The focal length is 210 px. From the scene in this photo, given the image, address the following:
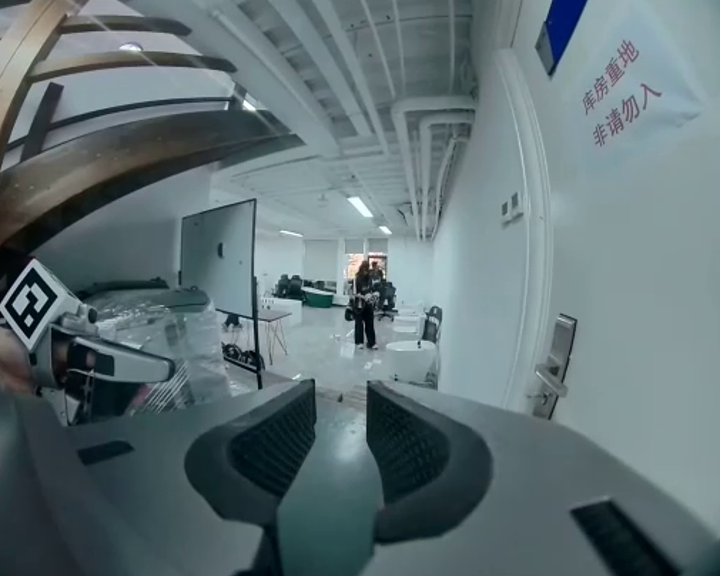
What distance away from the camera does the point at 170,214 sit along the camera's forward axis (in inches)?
64.99

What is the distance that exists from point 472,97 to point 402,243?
148.37 inches

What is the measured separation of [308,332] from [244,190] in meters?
3.121

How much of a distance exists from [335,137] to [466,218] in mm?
1346

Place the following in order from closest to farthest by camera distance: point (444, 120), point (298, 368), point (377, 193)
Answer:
point (444, 120), point (298, 368), point (377, 193)

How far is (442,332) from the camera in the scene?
305.2 centimetres

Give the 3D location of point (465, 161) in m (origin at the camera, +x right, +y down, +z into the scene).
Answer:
(0.874, -1.006, 1.514)

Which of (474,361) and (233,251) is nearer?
(474,361)

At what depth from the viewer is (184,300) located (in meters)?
0.844

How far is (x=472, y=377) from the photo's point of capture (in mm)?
1174

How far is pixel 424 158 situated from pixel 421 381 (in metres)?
2.688

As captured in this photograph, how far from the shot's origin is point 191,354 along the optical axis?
0.812 m

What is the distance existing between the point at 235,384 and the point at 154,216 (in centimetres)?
189.9

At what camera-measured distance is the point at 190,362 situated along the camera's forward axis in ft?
2.628

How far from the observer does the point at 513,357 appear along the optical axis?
61.7 centimetres

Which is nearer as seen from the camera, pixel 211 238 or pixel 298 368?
pixel 211 238

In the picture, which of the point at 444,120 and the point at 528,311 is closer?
the point at 528,311

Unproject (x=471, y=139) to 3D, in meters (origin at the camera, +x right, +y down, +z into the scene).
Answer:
(0.799, -1.023, 1.243)

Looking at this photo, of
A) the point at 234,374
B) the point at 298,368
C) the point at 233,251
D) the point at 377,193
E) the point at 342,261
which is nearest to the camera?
the point at 233,251

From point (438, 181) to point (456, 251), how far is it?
0.781 meters

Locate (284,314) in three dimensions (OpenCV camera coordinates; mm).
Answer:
(-1188, 427, 3262)

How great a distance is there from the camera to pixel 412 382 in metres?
2.855

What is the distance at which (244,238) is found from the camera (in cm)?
144.2
